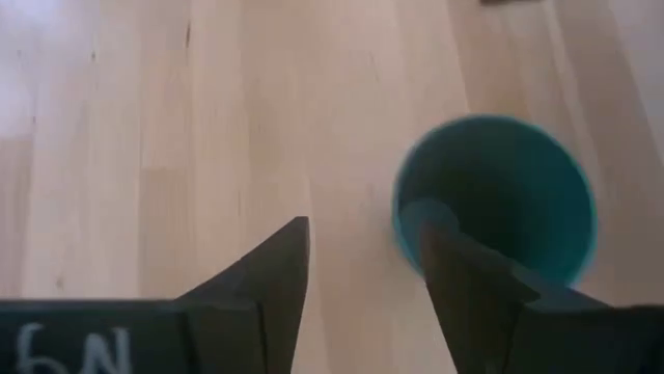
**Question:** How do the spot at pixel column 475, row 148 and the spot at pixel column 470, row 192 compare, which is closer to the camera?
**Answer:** Pretty sure it's the spot at pixel column 475, row 148.

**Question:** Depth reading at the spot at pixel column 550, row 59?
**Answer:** Roughly 11.5 inches.

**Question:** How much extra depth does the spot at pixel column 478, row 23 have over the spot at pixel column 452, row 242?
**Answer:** The spot at pixel column 478, row 23 is 8.5 inches farther back.

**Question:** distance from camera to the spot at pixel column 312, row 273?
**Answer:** 10.3 inches.

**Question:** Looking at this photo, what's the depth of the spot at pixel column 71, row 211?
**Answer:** Roughly 10.9 inches.

